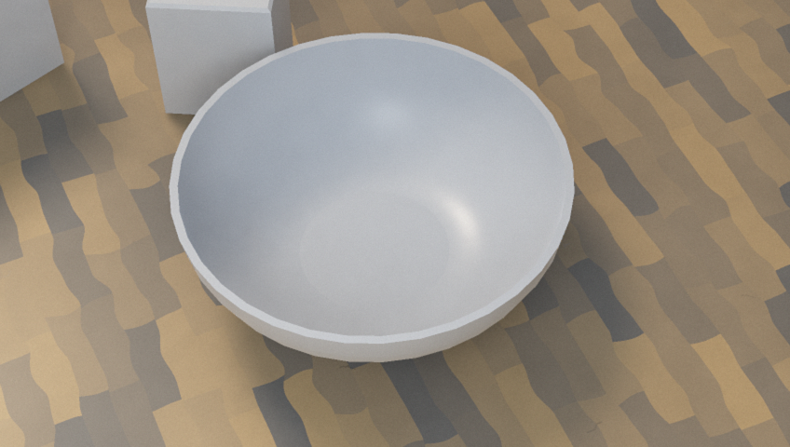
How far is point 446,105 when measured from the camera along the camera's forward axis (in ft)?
1.96

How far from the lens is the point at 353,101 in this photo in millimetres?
604

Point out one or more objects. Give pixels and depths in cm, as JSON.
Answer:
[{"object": "bowl", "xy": [372, 196], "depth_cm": 59.8}]

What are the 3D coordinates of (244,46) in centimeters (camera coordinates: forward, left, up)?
(59.6, 5.9, 6.9)

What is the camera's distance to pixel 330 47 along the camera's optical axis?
59.1cm

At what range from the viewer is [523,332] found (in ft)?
1.84

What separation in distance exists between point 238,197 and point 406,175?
0.07m

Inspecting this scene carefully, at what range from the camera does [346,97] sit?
0.60m

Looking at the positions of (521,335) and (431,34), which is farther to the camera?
(431,34)

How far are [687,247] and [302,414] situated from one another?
162mm

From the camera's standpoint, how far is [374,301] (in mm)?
567

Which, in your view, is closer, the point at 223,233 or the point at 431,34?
the point at 223,233

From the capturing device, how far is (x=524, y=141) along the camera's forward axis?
579mm

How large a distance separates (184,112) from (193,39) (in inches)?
1.70

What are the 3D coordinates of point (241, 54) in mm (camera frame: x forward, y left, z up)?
(599, 60, 66)

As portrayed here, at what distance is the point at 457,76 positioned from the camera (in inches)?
23.31

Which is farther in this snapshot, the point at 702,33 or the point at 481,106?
the point at 702,33

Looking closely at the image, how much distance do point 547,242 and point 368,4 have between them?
0.17 m
